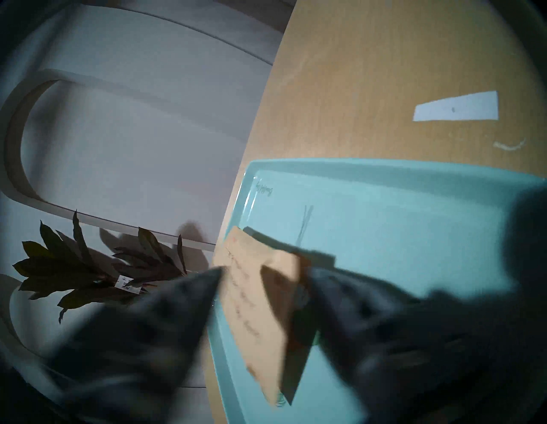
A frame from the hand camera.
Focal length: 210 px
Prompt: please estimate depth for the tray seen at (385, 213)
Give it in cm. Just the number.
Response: 10.2

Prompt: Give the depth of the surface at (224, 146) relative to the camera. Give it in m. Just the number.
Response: 1.435

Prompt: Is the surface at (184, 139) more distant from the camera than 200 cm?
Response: no

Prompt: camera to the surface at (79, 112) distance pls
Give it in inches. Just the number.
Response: 41.5

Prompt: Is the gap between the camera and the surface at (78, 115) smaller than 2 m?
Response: yes

